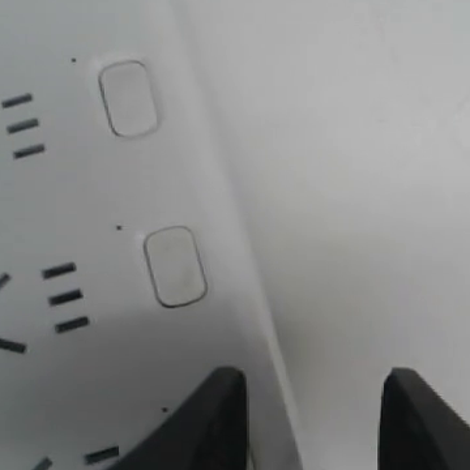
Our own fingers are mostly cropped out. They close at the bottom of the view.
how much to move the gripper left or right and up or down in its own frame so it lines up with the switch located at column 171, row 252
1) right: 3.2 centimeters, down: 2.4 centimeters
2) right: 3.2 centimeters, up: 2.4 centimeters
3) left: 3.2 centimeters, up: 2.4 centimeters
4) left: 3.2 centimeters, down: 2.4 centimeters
3
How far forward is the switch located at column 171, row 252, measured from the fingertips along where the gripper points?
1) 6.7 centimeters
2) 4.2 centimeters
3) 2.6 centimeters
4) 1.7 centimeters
2
